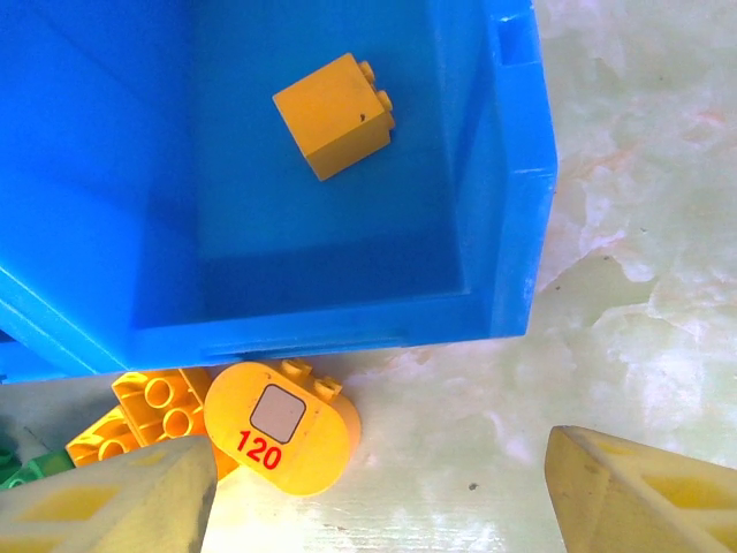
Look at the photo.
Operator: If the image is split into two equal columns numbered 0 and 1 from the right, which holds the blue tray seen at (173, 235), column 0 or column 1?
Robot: column 1
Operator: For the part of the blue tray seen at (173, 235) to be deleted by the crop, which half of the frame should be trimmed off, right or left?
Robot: left
